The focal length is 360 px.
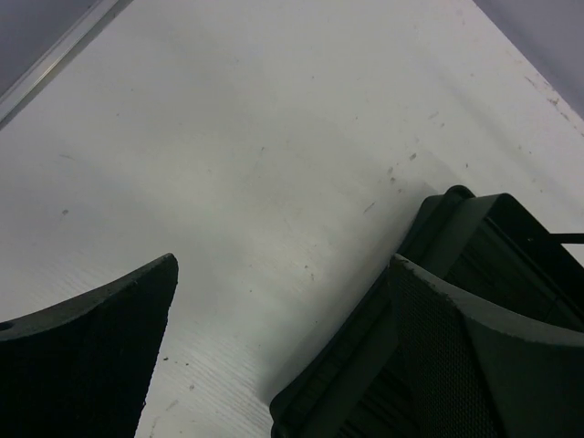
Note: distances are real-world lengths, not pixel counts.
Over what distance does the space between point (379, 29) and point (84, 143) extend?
1.043 feet

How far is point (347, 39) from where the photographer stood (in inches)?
14.70

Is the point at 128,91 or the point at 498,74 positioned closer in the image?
the point at 128,91

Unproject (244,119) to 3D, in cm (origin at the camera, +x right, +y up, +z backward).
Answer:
(-5.2, 9.9, -34.3)

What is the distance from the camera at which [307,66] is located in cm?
36.1

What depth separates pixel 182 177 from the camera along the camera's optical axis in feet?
1.07

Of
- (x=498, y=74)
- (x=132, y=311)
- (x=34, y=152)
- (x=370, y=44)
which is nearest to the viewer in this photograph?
(x=132, y=311)

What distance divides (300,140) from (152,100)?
14.2 cm

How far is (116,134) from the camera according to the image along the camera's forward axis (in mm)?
314

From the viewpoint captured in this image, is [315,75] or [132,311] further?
[315,75]

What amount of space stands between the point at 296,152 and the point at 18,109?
0.24 m

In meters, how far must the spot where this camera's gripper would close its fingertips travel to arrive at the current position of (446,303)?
0.07

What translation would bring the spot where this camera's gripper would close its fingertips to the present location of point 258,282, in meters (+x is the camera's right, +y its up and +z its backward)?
(-0.029, -0.034, -0.193)

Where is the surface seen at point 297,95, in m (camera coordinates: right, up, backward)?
(0.000, 0.127, -0.357)

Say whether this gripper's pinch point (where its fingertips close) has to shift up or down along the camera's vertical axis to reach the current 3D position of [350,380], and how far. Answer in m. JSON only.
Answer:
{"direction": "down", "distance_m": 0.102}

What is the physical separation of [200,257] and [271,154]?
120 millimetres

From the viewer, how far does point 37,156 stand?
0.977 ft

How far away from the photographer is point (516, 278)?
0.37 metres

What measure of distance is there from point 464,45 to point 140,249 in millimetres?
417

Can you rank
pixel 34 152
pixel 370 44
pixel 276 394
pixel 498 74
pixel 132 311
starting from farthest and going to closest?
pixel 498 74
pixel 370 44
pixel 276 394
pixel 34 152
pixel 132 311

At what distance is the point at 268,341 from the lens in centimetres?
34.1

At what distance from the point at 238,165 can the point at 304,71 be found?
0.12 m

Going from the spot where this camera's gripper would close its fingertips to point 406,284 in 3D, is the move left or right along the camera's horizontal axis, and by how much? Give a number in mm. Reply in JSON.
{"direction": "right", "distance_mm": 45}

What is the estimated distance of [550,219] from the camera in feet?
1.42

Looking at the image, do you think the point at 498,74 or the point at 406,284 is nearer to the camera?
the point at 406,284

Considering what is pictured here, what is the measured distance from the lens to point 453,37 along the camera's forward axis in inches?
16.00

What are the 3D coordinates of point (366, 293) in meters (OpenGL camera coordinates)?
(0.066, -0.069, -0.342)
